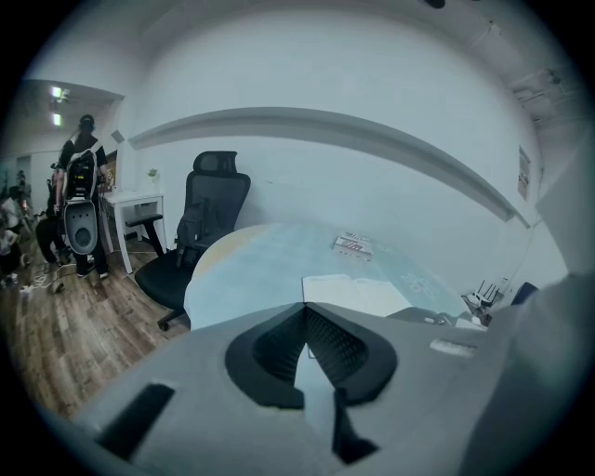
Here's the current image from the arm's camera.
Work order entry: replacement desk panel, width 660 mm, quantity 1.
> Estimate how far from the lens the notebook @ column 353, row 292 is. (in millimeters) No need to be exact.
About 347 mm
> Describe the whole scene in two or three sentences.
A fisheye view shows a room with pale walls and a wood-look floor, with a gripper in the foreground over a table that has a pale blue surface and an open book or notebook on it. A black office chair stands beside the table, near a small white table with a plant. At the left, a person stands with a large grey and black device in front of or on them, and other people are partly visible.
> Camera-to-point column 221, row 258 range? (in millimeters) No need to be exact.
About 379 mm
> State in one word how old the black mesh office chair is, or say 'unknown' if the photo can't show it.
Unknown
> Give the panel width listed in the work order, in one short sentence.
The listed panel width is 660 mm.
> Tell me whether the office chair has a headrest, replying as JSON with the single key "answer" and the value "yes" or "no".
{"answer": "yes"}
